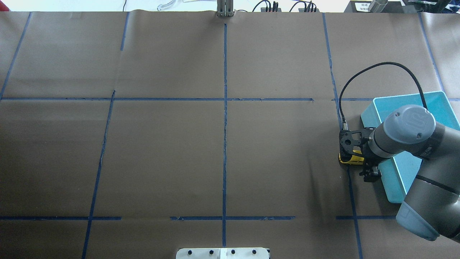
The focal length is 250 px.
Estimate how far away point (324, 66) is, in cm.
95.0
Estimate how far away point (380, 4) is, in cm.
107.6
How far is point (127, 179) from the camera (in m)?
0.80
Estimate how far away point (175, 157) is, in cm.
82.2
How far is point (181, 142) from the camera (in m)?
0.84
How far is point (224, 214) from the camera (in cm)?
76.1
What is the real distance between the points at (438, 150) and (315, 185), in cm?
36.1
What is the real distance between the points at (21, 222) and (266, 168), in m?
0.75
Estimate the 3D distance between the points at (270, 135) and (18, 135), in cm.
84.2
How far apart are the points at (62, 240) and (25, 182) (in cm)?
22.5
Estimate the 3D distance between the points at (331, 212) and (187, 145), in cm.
50.1
